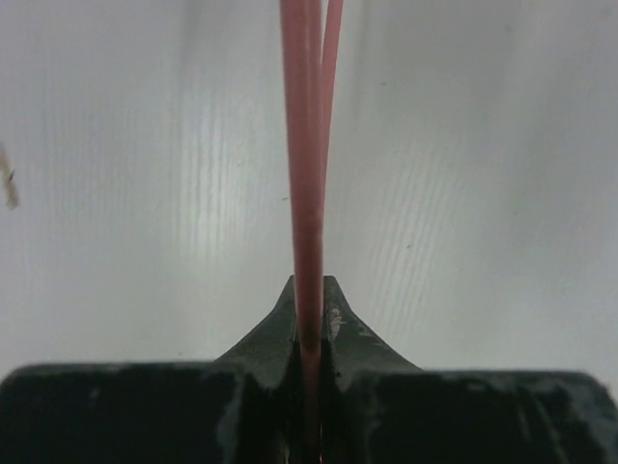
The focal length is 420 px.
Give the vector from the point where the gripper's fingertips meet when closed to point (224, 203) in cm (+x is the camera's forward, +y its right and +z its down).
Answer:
(6.0, -4.4, -3.3)

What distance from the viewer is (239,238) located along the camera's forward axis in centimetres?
21.5

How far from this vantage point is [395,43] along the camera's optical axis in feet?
0.610

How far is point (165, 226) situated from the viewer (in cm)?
21.2

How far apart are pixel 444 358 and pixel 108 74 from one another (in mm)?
227

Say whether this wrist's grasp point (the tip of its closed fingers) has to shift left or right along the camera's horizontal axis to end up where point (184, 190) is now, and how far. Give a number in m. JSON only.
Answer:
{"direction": "left", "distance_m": 0.063}

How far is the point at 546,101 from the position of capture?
0.193m

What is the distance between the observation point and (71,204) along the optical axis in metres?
0.209

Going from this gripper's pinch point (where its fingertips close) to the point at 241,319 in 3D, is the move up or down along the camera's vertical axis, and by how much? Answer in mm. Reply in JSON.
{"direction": "down", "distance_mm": 29}

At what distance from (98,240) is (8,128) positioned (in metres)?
0.065

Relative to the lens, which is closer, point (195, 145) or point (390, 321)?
point (195, 145)

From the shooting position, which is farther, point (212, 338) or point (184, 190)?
point (212, 338)

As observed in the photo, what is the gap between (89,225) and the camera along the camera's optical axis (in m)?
0.212

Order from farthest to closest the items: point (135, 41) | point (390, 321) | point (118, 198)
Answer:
point (390, 321)
point (118, 198)
point (135, 41)

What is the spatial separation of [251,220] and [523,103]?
143 mm

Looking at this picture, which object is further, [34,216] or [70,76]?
[34,216]

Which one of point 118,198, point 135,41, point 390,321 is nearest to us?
point 135,41

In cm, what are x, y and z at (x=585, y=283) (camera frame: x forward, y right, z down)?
(22.3, 15.1, 2.8)

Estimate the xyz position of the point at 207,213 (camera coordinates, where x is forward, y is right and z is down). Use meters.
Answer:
(0.210, -0.051, -0.009)

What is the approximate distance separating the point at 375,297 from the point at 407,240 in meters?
0.036

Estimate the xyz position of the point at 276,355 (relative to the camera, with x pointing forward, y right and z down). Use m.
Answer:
(0.080, -0.006, 0.024)

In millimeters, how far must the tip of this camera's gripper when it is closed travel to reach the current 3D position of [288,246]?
69

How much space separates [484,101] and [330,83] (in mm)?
73

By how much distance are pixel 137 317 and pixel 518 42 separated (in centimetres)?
23.4

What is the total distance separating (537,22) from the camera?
18.3 centimetres

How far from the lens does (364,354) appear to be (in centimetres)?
8.0

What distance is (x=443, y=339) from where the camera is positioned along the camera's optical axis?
0.234m
